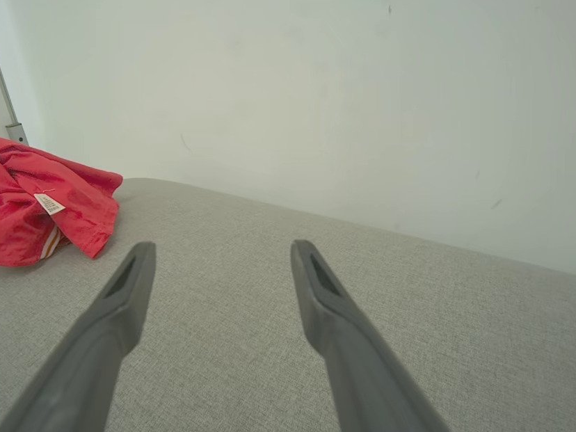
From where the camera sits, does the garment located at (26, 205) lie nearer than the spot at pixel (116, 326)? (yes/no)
No.
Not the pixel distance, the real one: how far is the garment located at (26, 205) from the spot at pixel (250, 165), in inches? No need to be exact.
Somewhere around 16 inches.
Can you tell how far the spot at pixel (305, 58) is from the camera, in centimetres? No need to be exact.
Somewhere near 52 centimetres.
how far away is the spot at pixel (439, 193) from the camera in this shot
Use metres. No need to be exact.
I'd say 0.52 metres.
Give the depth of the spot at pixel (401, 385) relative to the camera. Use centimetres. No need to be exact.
Close to 7 centimetres.
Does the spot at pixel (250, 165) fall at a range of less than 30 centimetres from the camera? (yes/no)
No.
